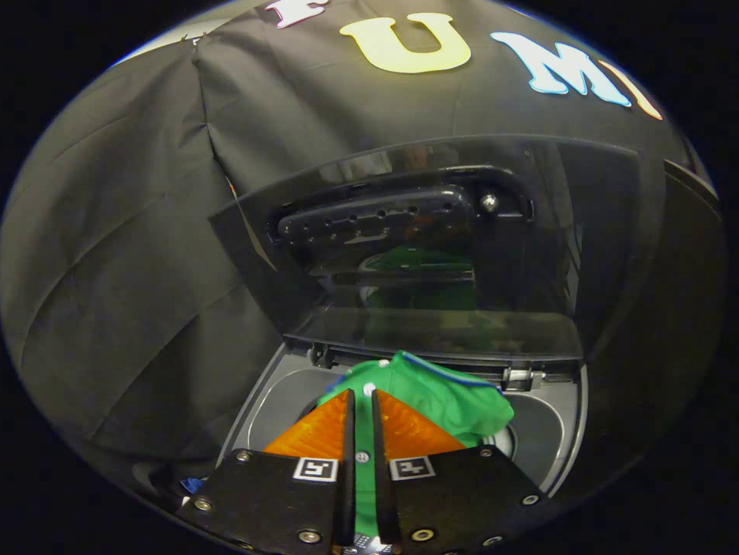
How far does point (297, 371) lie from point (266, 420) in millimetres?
90

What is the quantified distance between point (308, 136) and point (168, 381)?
863 mm

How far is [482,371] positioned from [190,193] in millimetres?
741

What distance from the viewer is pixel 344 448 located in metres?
0.078

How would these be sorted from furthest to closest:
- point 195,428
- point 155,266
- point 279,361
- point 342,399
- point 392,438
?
point 195,428, point 155,266, point 279,361, point 342,399, point 392,438

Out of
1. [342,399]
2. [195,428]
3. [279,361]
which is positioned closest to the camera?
[342,399]

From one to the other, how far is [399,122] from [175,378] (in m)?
0.990

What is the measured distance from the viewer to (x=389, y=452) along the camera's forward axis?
0.075m

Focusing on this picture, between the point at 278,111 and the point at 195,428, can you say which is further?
the point at 195,428

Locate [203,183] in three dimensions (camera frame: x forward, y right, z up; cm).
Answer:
(51.9, -43.7, 29.4)

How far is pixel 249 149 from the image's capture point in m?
0.533

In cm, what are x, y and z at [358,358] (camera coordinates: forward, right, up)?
(29.7, -1.4, -11.5)

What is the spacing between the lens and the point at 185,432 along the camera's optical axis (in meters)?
0.494

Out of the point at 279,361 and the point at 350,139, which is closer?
the point at 279,361

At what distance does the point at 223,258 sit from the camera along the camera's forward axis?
0.613 metres

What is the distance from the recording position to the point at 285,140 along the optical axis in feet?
1.740

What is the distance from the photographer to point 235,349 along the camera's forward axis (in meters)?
0.671

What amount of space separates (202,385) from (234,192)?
665 mm

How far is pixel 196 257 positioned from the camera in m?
0.555

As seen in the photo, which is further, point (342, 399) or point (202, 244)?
point (202, 244)

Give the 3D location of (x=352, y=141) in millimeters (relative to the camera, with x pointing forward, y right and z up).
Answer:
(536, -39, 384)

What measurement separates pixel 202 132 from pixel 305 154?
33.5 centimetres

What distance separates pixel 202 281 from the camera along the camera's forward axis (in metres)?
0.580
